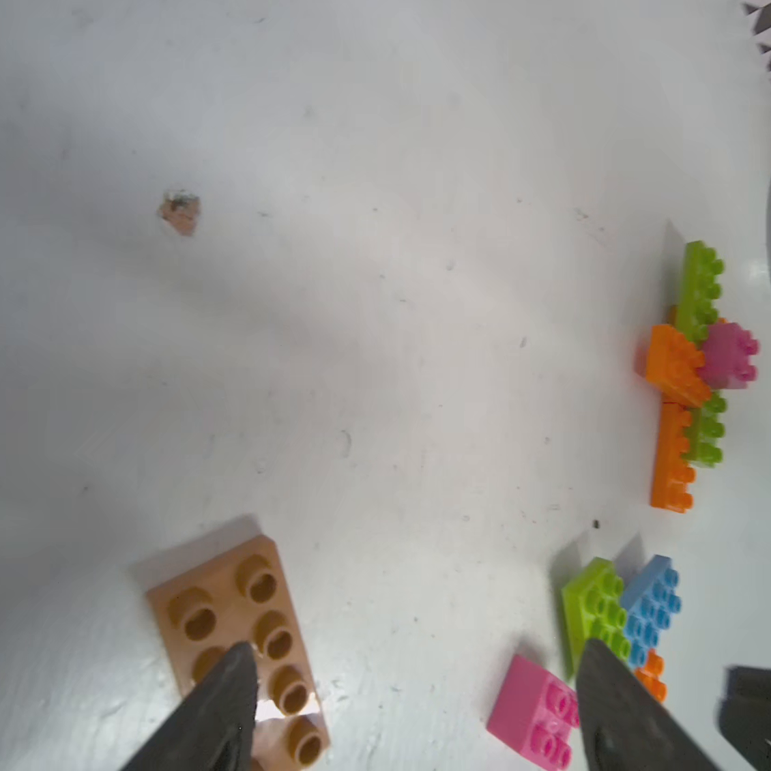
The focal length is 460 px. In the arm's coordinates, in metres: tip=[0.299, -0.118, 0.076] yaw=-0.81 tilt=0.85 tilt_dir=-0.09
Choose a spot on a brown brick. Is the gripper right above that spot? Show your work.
Brown brick: at (224, 604)
Spot straight below the gripper: (287, 585)
Offset right in the picture ≈ -0.017 m
Offset up in the picture ≈ -0.002 m
Picture right, in the arm's axes = (cos(yaw), sin(yaw)) = (cos(-0.81), sin(-0.81)) = (0.689, -0.724)
Picture up, in the arm's axes = (-sin(yaw), cos(yaw)) = (0.724, 0.689)
Move = offset right × picture right + offset up × picture up = -0.017 × (0.689, -0.724) + (-0.002) × (0.724, 0.689) = (-0.013, 0.011) m
Target = tip + move = (0.299, -0.118) + (-0.013, 0.011) = (0.286, -0.107) m
Length of the move = √((-0.013)² + 0.011²) = 0.017 m
Lined up (within 0.02 m)? 0.017 < 0.02, so yes
